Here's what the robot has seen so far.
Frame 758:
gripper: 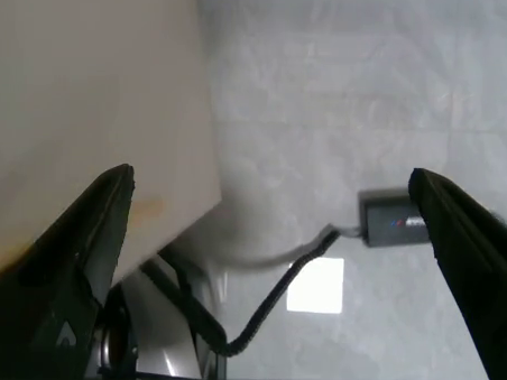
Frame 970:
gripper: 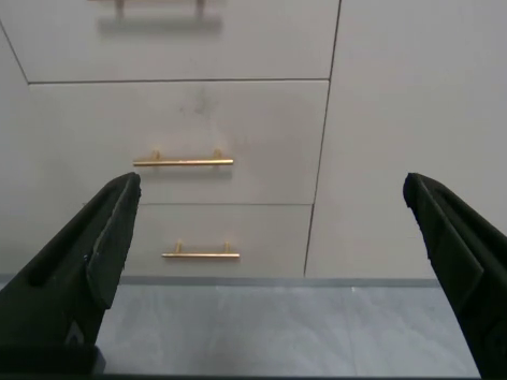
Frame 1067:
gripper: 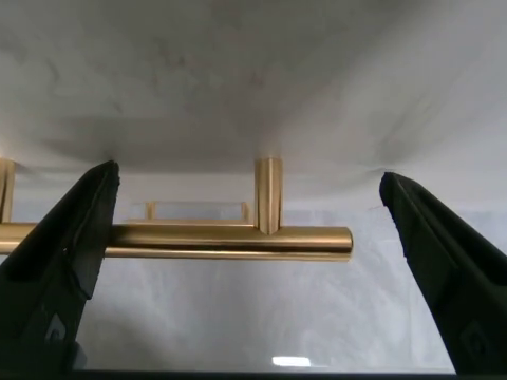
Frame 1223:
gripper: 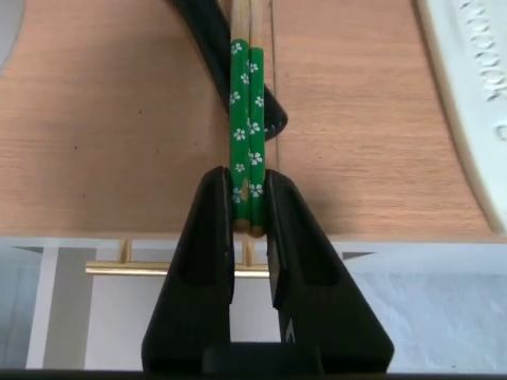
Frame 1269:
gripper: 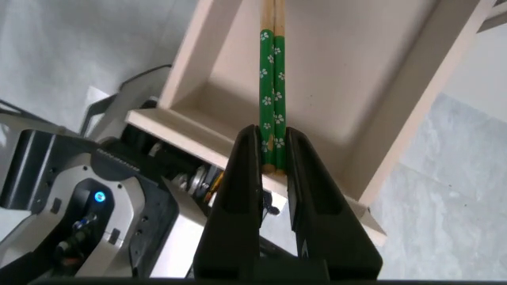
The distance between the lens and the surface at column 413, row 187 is 83.8 centimeters.
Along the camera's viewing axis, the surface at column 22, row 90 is 98.4 centimeters out.
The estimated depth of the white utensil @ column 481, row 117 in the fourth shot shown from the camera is 15.3 centimeters.
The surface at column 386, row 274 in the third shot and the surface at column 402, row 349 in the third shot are 10.4 centimeters apart.
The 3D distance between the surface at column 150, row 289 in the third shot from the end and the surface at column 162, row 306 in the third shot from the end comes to 2.9 centimeters.
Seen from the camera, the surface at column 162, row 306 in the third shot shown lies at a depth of 48.9 centimeters.
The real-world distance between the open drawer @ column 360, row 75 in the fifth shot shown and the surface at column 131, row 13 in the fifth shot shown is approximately 77.0 centimeters.
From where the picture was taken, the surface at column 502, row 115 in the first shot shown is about 73.9 centimeters away.
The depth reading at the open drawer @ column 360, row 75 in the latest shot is 47.6 centimeters.
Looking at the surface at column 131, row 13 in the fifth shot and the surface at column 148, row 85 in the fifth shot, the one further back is the surface at column 131, row 13 in the fifth shot.
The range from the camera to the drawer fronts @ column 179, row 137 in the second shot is 47.9 centimeters.
